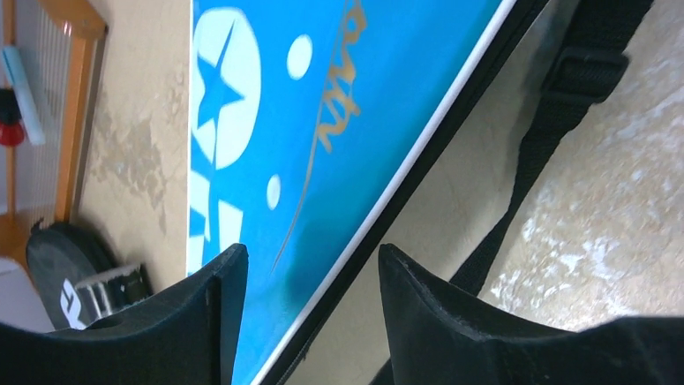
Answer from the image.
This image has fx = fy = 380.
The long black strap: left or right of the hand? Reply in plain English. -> In the photo, the long black strap is found to the right of the gripper.
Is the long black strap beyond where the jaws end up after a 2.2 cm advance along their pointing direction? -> yes
